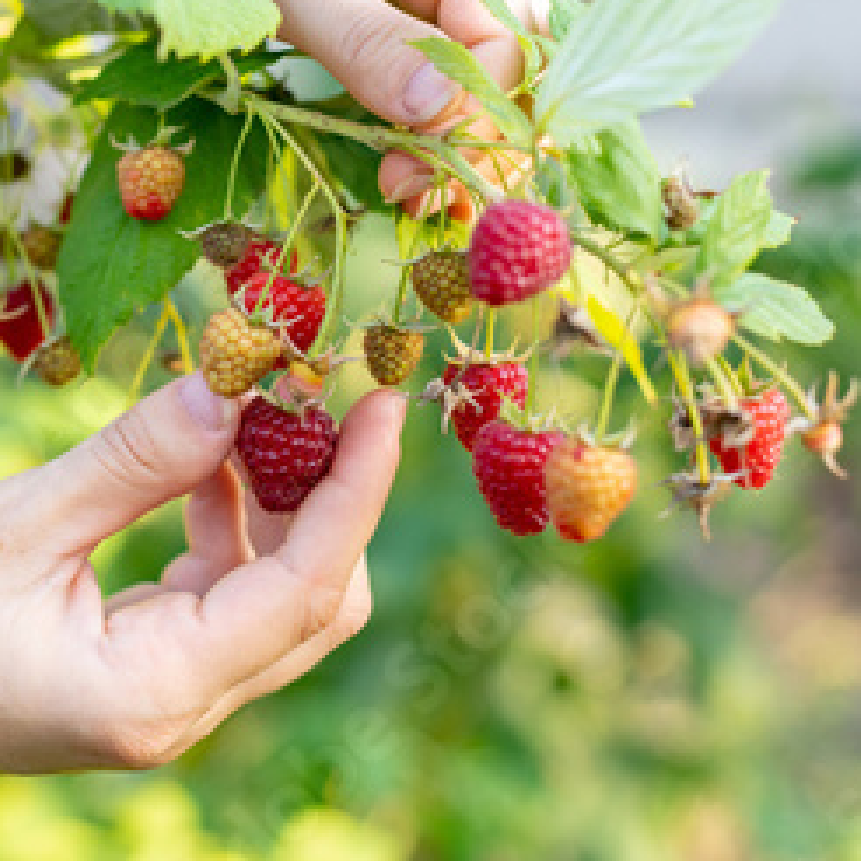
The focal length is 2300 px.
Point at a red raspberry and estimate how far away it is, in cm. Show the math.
Position in the image: (285, 453)
Opposite edges: (281, 512), (288, 411)
Span in pixels = sqrt((288 - 281)^2 + (512 - 411)^2) = 101 px
Real span ≈ 2.2 cm
Depth = focal length * real span / span in pixels = 2300 * 2.2 / 101 = 50.1 cm
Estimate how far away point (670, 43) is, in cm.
42.5
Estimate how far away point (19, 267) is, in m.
0.55
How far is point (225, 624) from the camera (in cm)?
50.3
